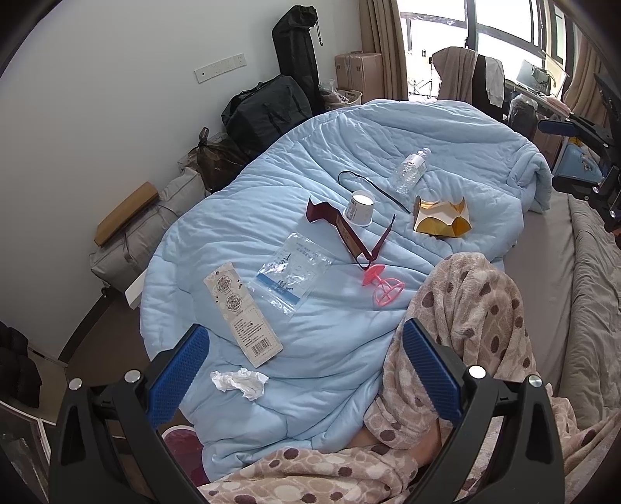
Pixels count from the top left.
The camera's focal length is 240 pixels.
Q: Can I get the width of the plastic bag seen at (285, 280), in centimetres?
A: Approx. 9.4 centimetres.
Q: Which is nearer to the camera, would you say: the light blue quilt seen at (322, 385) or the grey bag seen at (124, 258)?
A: The light blue quilt.
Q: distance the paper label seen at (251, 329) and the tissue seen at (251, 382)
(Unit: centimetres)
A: Approx. 9.1 centimetres.
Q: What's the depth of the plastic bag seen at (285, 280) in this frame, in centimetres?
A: Approx. 42.2 centimetres.
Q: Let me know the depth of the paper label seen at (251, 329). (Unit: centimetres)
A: Approx. 38.7 centimetres.
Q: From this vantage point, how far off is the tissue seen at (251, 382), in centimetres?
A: Approx. 33.8 centimetres.
